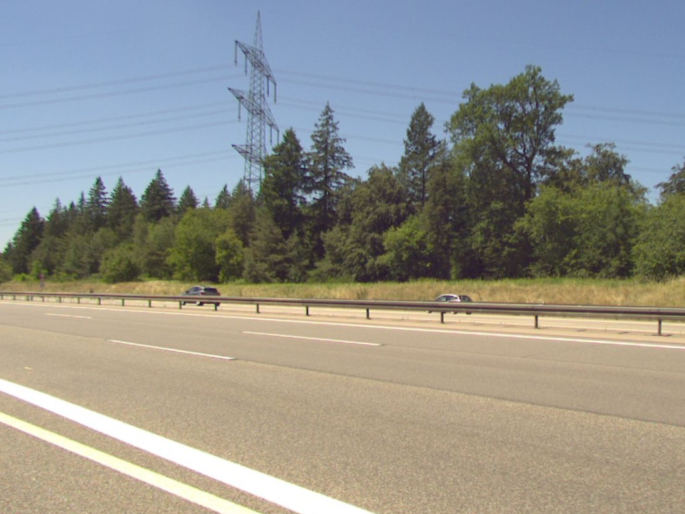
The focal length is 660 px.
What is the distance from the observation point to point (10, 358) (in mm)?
14097

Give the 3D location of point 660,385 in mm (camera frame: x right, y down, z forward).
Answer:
(4302, 1687, 8451)

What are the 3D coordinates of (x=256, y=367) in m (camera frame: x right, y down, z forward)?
(-1.42, 1.83, 11.51)

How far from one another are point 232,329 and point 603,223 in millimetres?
54151

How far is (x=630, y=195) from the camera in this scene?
221 ft

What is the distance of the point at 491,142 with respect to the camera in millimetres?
74339

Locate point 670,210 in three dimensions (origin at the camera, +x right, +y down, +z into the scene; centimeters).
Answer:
(2963, -409, 5656)

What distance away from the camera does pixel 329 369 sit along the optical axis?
10.9 metres

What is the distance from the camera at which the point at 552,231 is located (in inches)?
2720

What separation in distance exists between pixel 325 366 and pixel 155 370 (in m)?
2.78

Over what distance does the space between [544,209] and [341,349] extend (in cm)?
5834

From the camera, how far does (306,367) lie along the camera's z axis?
11375 millimetres

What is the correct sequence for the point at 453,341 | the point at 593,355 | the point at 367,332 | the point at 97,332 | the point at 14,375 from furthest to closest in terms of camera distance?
the point at 97,332 > the point at 367,332 > the point at 453,341 > the point at 593,355 > the point at 14,375

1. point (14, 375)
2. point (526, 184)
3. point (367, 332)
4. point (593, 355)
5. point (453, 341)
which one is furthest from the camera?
point (526, 184)

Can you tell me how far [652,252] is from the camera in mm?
53899

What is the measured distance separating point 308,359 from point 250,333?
729 cm

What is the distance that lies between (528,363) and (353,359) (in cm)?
322

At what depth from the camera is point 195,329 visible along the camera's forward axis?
21.6 metres

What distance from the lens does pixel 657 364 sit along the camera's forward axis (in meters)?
10.5

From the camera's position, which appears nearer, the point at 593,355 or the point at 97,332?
the point at 593,355

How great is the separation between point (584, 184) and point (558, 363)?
67.4 m

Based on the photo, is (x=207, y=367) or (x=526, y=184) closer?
(x=207, y=367)

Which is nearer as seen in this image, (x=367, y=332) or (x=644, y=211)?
(x=367, y=332)
